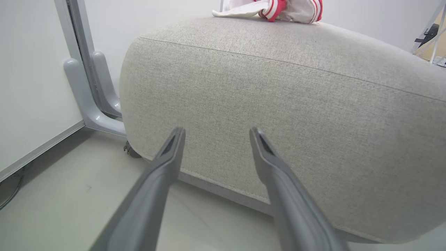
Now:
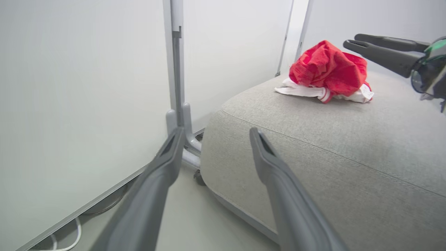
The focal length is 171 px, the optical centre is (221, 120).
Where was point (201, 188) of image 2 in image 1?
[136, 161]
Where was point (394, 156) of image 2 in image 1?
[361, 60]
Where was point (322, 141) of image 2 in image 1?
[277, 52]
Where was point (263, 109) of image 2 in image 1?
[199, 27]
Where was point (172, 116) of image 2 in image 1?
[76, 70]
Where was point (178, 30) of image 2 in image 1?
out of view
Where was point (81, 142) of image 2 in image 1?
out of view
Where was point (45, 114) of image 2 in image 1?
out of view
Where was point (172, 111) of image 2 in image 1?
[75, 61]
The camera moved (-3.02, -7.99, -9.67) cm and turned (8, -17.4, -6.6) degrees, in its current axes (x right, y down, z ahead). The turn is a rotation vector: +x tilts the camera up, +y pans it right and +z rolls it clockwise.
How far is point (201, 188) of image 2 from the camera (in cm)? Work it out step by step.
Match in image 1: (136, 161)
Lens distortion: small
Corrected for the turn = (136, 161) rotated by (-8, 17.4, 6.6) degrees = (187, 175)
Shift in x = 187 − 201 = -14 px
Pixels from centre = 187 − 221 = -34 px
Depth = (focal length × move right − pixels from centre × move ahead) ÷ shift = (171 × (-3.02) − (-34) × (-9.67)) ÷ (-14) = (-516.42 − 328.78) ÷ (-14) = -845.2 ÷ (-14) = 60.4 cm
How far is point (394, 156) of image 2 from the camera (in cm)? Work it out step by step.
Match in image 1: (361, 60)
Lens distortion: too large to triangulate
Depth by eye ≈ 24.5 cm
